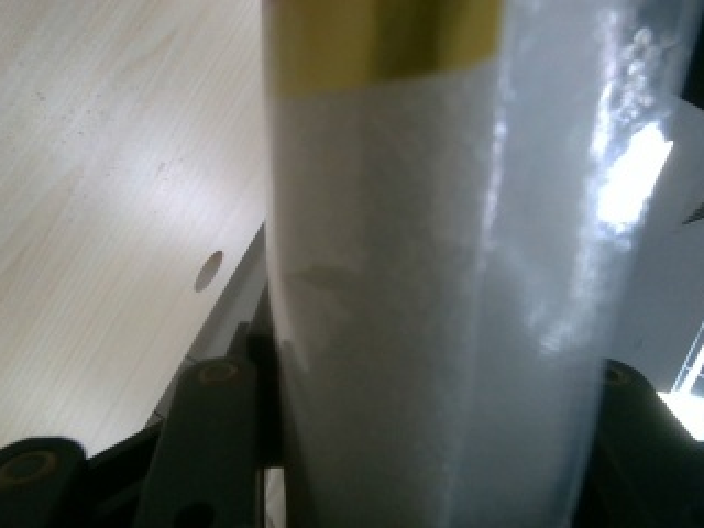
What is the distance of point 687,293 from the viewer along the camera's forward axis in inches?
99.29

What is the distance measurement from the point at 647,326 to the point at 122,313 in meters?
2.87

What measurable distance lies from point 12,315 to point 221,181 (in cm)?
20.5

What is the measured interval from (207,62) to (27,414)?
262 mm

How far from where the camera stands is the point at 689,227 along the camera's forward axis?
2539 mm

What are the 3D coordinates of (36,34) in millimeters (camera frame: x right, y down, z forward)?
(-122, -89, 179)

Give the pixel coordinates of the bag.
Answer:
(423,306)

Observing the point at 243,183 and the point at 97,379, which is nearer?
the point at 97,379

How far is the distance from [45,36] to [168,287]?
0.27 meters

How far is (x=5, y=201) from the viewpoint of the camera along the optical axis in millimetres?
205

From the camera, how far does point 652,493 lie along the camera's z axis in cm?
5.5

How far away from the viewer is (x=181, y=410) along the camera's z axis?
6.6cm

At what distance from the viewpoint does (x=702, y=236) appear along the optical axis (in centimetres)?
251.0

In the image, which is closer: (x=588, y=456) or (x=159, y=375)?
(x=588, y=456)

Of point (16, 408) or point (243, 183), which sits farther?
point (243, 183)

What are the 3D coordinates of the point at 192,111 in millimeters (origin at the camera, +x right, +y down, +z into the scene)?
(-105, -101, 311)

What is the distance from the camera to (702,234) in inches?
98.83

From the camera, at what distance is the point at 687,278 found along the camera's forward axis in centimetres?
252.7
